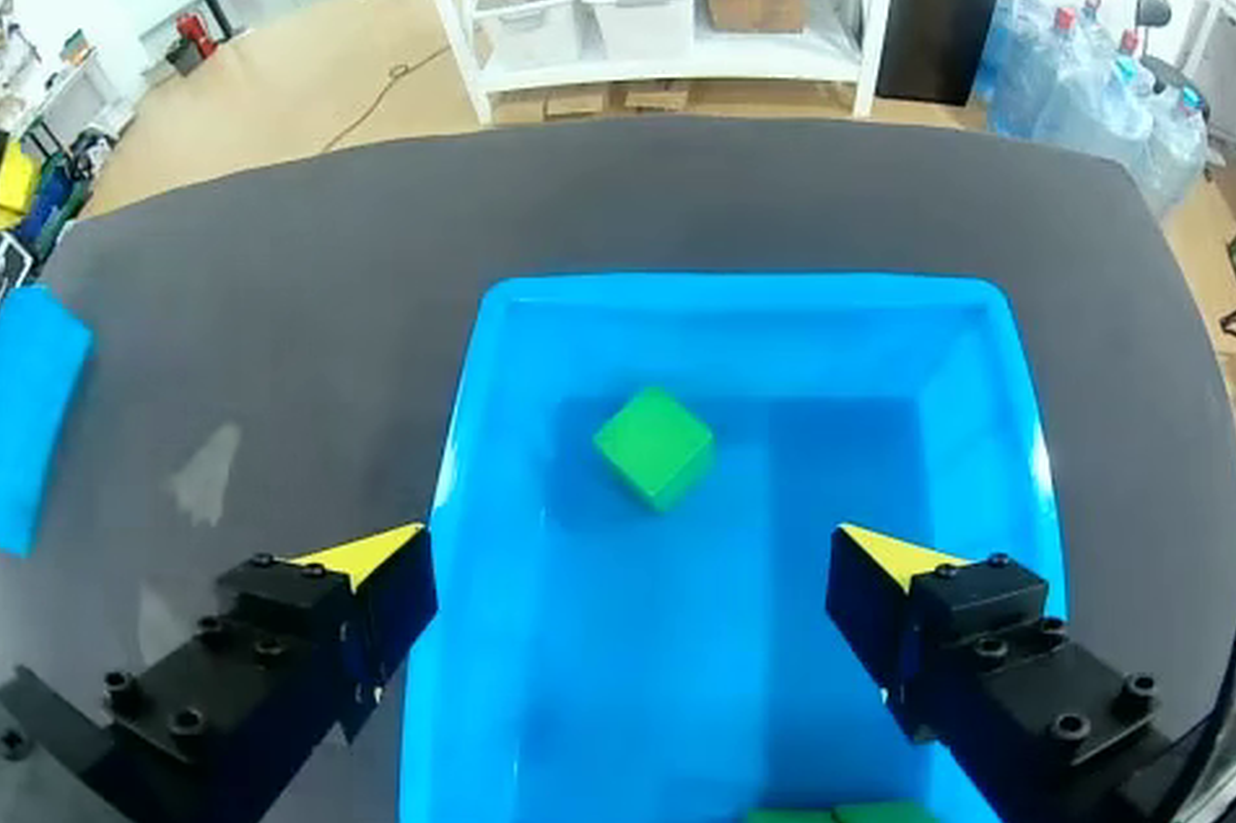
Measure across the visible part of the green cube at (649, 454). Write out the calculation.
Real size ≈ 3.2 cm
Opposite edges: (625, 479), (691, 413)
Size in the image = √((691 - 625)² + (479 - 413)²) = 93 px
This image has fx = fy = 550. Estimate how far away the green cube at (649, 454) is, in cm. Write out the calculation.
Depth = focal length · real size / size in the image = 550 · 3.2 / 93 = 18.9 cm
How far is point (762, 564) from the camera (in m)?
0.182
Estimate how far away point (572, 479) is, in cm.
20.4
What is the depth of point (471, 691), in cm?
13.1
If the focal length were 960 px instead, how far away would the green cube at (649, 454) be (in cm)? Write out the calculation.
Depth = focal length · real size / size in the image = 960 · 3.2 / 93 = 33.0 cm
